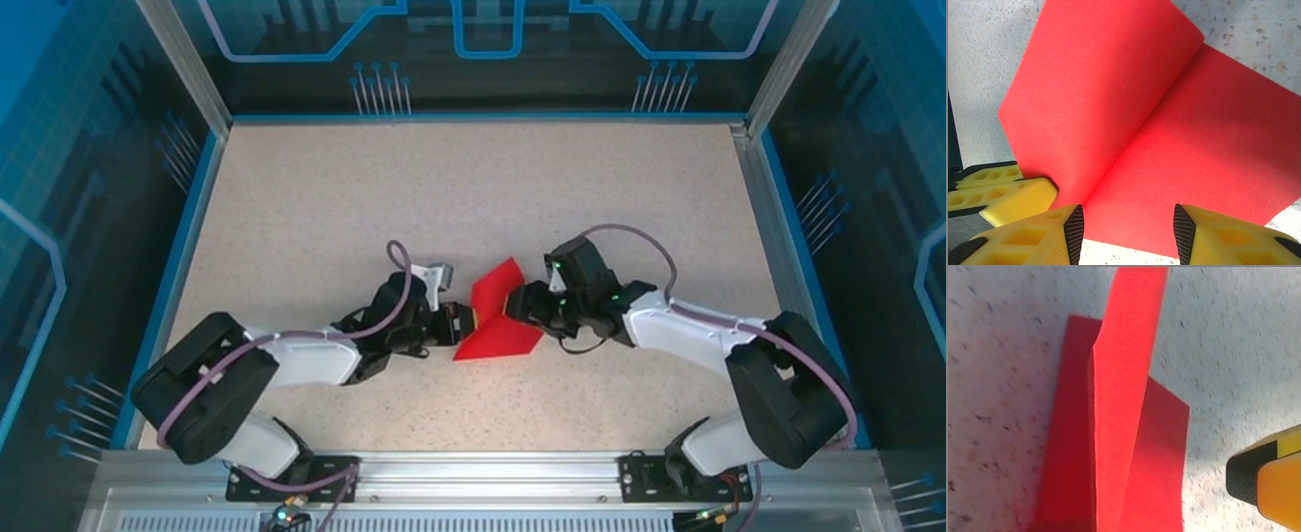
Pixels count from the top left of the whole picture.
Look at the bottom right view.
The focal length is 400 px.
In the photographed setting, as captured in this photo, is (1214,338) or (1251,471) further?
(1214,338)

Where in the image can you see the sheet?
[1129,391]

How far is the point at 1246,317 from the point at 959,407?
253 mm

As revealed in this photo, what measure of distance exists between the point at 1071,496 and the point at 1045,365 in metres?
0.054

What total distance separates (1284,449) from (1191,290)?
0.473 ft

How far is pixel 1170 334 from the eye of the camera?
24.0cm

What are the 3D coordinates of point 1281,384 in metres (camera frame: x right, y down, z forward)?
(0.130, -0.012, 0.345)

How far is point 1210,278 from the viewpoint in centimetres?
29.4

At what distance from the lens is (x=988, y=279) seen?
0.154m

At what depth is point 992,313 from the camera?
5.96 inches

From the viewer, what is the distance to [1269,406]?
32.0 cm

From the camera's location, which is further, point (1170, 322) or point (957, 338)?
point (1170, 322)

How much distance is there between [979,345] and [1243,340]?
8.73 inches

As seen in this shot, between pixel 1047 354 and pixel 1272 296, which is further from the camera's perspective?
pixel 1272 296

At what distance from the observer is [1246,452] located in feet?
0.524

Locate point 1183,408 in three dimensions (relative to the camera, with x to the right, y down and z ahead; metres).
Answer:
(0.033, 0.005, 0.231)

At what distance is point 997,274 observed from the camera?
0.516 feet

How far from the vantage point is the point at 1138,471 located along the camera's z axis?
18.9cm
